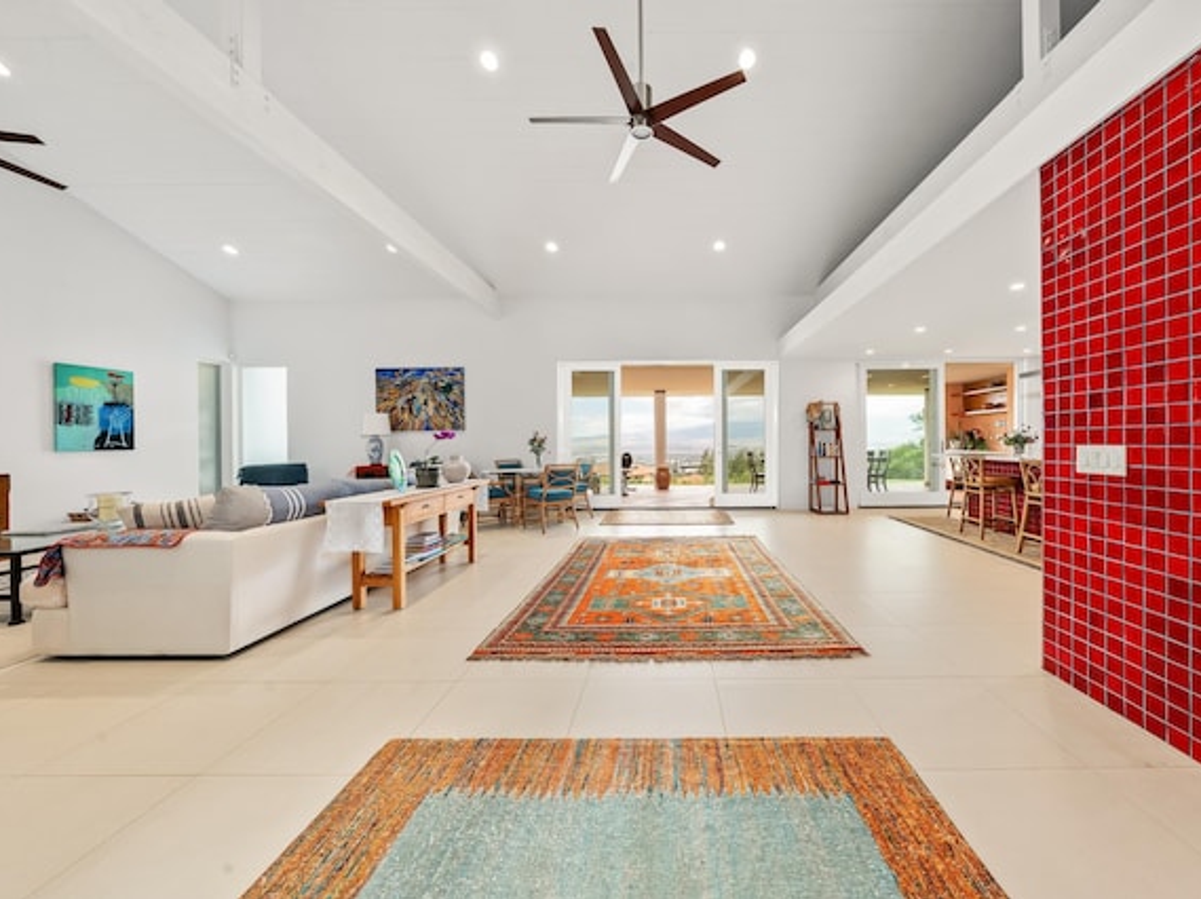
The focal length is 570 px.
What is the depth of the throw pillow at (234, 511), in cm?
295.3
